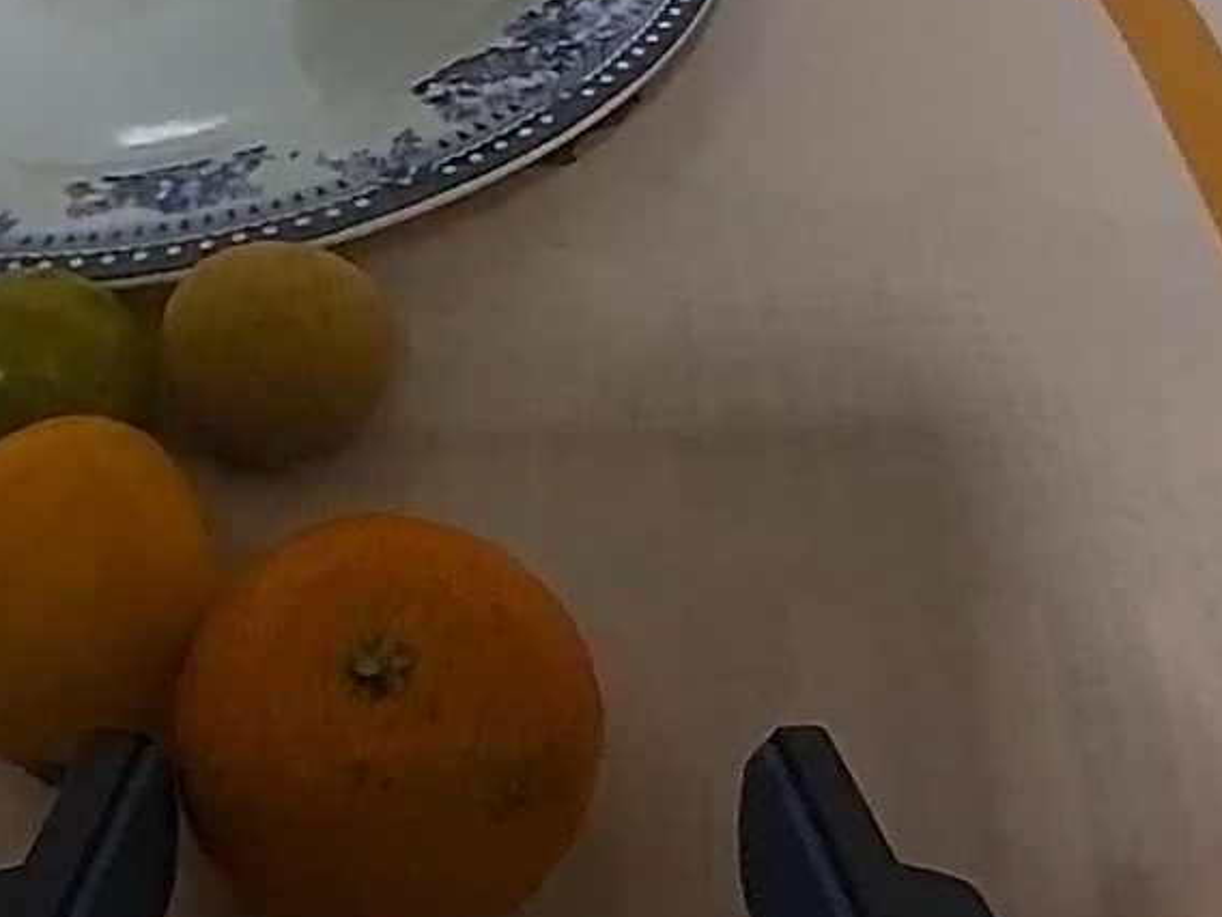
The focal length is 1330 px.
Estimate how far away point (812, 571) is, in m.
0.16
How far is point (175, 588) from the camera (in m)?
0.13
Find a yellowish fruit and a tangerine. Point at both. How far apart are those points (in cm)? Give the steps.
Yellowish fruit: pixel (278, 341), depth ≈ 15.6 cm
Tangerine: pixel (386, 700), depth ≈ 11.2 cm
Difference across the image ≈ 3.6 cm
Depth difference = 15.6 - 11.2 = 4.4 cm
Distance = √(difference across the image² + depth difference²) = √(3.6² + 4.4²) = 5.7 cm
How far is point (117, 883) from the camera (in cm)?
9.7
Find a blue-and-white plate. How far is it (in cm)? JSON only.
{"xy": [171, 67], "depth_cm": 21.6}
